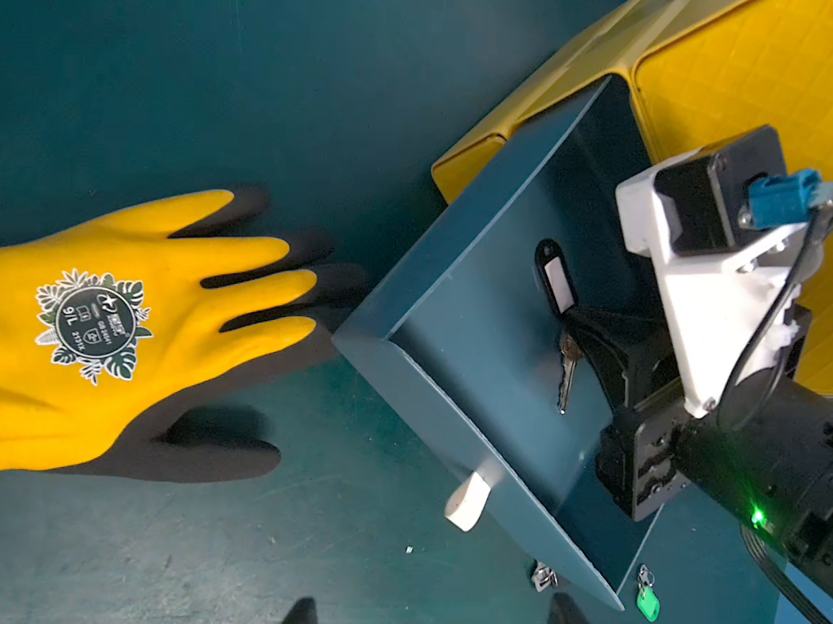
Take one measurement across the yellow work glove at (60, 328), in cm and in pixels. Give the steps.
Real span ~ 8.9 cm
Edges: (56, 234), (68, 470)
Span in pixels = sqrt((68 - 56)**2 + (470 - 234)**2) = 236 px
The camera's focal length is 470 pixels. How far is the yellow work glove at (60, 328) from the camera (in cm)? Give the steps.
Depth = focal length * real span / span in pixels = 470 * 8.9 / 236 = 17.7 cm
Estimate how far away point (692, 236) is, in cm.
14.9
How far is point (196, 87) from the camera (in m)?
0.239
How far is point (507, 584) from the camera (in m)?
0.364
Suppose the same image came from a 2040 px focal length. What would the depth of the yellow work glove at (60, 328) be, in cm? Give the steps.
Depth = focal length * real span / span in pixels = 2040 * 8.9 / 236 = 76.9 cm
